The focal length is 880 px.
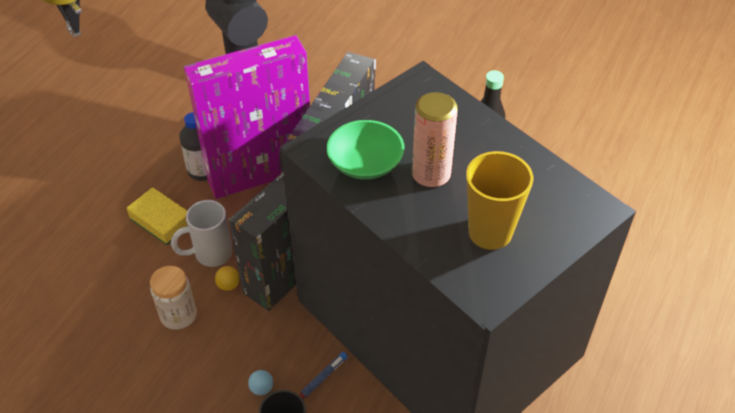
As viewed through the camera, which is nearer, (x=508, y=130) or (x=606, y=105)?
(x=508, y=130)

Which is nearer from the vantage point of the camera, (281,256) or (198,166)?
(281,256)

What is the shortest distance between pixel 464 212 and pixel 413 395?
0.338 m

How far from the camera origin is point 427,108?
1.113m

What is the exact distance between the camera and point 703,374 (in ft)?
4.737

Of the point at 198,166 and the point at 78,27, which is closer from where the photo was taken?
the point at 78,27

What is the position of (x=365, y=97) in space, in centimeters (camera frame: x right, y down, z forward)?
(-0.3, -16.5, 132.2)

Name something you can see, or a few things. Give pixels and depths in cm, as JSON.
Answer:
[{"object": "bowl", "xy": [365, 149], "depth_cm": 124.7}, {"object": "sponge", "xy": [157, 215], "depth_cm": 162.2}, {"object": "marker", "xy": [323, 375], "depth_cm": 143.2}, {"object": "box", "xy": [248, 111], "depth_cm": 156.1}]

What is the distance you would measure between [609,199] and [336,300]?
0.457 meters

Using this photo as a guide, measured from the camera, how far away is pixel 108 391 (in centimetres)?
142.9

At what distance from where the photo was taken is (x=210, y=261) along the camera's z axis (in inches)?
62.11

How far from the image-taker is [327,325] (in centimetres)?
149.1

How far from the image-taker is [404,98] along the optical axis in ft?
4.330

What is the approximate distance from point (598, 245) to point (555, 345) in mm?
218

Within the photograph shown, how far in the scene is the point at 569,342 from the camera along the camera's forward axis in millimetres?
1350

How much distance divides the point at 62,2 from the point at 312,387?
2.504ft

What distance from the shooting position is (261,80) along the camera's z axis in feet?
4.991

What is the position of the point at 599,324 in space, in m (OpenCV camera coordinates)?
(0.398, 0.203, 1.507)
